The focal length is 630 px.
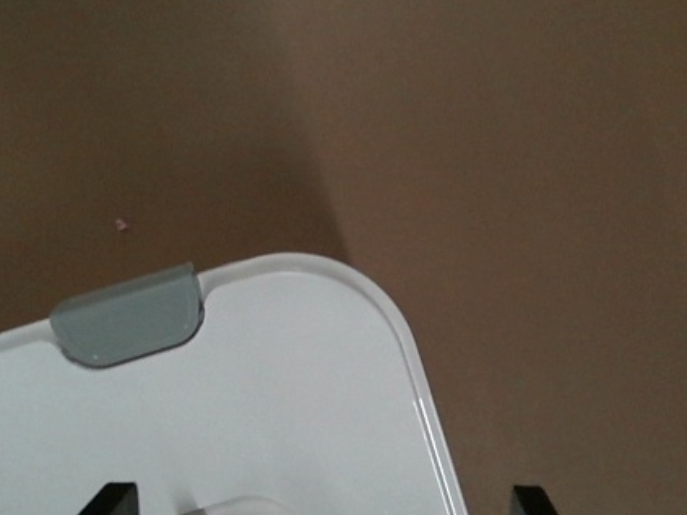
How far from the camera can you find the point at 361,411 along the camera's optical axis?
28.1cm

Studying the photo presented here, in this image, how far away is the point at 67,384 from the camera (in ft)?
0.909

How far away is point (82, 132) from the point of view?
0.432 m

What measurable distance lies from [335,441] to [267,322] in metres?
0.062

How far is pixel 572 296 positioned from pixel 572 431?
96 millimetres

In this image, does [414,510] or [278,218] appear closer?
[414,510]

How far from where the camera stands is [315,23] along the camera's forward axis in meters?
0.431

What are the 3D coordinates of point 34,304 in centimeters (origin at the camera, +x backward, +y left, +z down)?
(-43.4, 21.1, 3.2)

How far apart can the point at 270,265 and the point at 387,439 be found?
95 millimetres

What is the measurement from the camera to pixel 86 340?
272 millimetres

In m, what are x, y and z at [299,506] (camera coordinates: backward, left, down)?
(-0.283, 0.020, 0.113)

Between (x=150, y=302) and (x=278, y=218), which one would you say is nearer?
(x=150, y=302)

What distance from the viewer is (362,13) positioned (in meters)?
0.431

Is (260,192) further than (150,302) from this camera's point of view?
Yes

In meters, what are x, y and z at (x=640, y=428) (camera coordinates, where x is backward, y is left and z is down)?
(-0.435, -0.212, 0.122)

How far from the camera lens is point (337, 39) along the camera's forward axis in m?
0.431

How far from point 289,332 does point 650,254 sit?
0.287m

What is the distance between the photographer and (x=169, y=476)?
281 millimetres

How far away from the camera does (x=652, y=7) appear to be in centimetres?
43.1

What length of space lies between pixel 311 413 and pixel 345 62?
9.94 inches

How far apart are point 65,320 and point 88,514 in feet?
0.508
